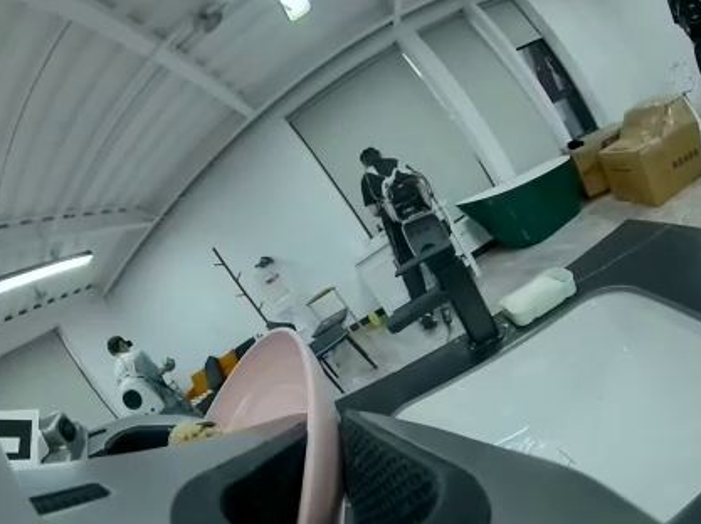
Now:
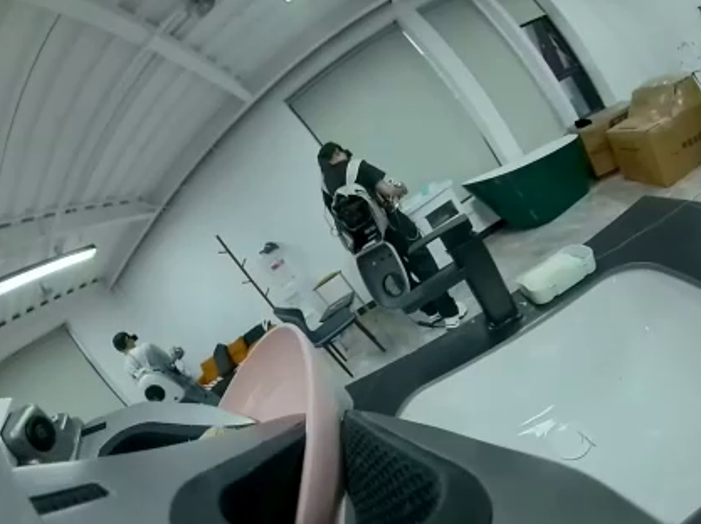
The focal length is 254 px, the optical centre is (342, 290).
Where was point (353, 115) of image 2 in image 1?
[352, 134]
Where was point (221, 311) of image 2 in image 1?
[213, 323]
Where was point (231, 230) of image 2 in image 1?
[227, 243]
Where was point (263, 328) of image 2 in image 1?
[255, 340]
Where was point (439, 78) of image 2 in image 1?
[436, 99]
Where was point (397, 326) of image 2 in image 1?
[389, 343]
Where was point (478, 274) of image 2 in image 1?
[463, 296]
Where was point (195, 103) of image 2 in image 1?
[198, 116]
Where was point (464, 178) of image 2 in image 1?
[458, 198]
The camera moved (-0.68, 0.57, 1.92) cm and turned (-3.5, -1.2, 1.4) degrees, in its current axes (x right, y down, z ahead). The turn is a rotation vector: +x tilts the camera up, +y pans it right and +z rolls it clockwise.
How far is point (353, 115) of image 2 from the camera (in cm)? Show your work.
Match in image 1: (352, 134)
Lens distortion: too large to triangulate
Depth ≈ 246.0 cm
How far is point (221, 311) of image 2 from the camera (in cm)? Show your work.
Match in image 1: (213, 323)
Lens distortion: too large to triangulate
Depth ≈ 331.1 cm
